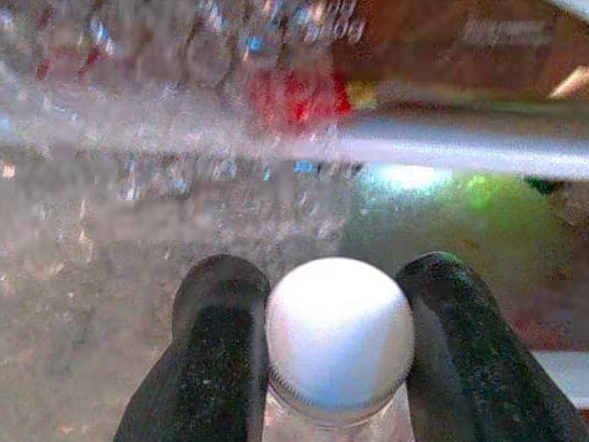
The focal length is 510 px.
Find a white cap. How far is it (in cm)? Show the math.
Position in the image: (339, 319)
Edge pixels: (339, 258), (339, 420)
Apparent size = 420 - 258 = 162 px
Physical size ≈ 2.8 cm
Distance = focal length × physical size / apparent size = 510 × 2.8 / 162 = 8.8 cm
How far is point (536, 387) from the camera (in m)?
0.062
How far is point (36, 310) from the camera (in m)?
0.115
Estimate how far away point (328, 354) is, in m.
0.083
